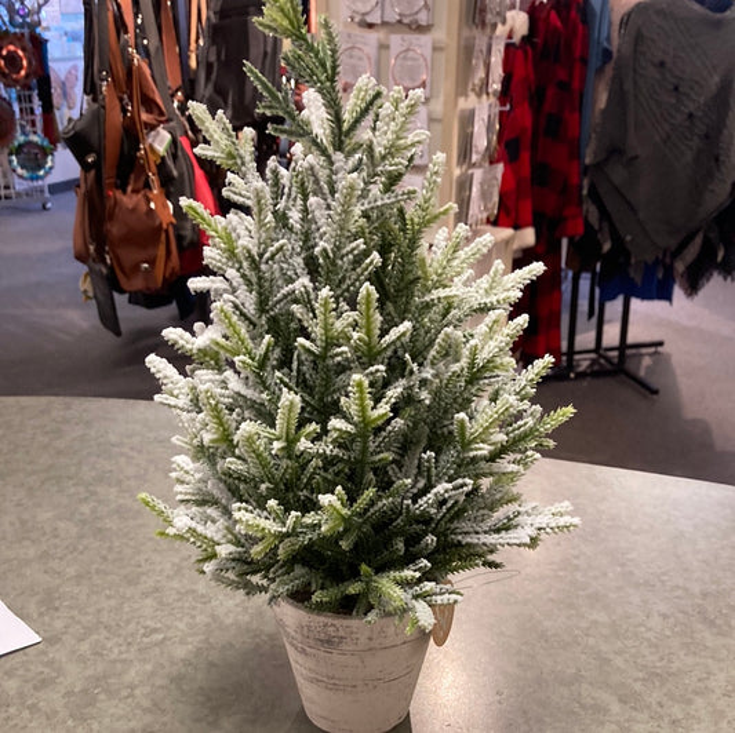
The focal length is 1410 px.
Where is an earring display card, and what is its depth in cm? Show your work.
Location: (411, 62)
Endpoints: (407, 35), (426, 98)
Span in the image = √((426 - 407)² + (98 - 35)²) = 66 px
Physical span ≈ 17.4 cm
Distance = focal length · physical span / span in the image = 1410 · 17.4 / 66 = 371.7 cm
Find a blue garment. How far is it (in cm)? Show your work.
Location: (635, 288)
Endpoints: (599, 285), (673, 281)
Span in the image = √((673 - 599)² + (285 - 281)²) = 74 px
Physical span ≈ 24.9 cm
Distance = focal length · physical span / span in the image = 1410 · 24.9 / 74 = 474.4 cm
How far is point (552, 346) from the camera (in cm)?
472.2
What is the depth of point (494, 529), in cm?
227.4
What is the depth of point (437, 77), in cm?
373.0
